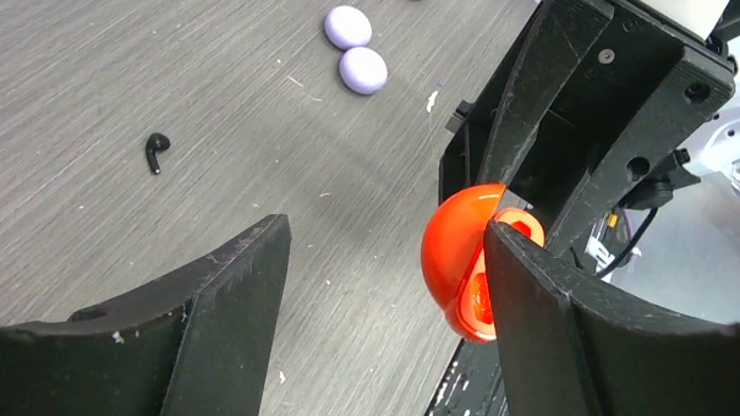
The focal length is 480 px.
how much to nudge the hand left or right for the black earbud near (159,142)
[inches] Tell me briefly. Answer: Roughly 7 inches left for the black earbud near (159,142).
Along the line the hand is pointing, how far ahead of the fingertips does the black earbud near (159,142) lie in inches? Tell me briefly. Answer: Around 7 inches forward.
